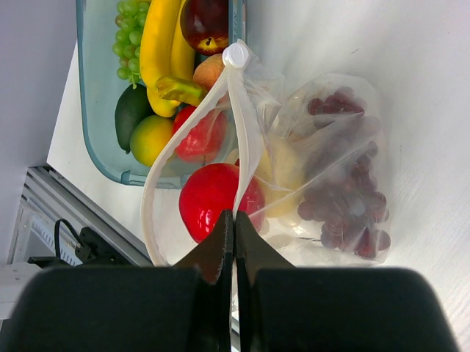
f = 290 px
How is the small white knob positioned relative to the camera? Give its x, y, z in centimetres, where the axes are x forward, y left, z up.
Answer:
18.2, 0.1, 7.9
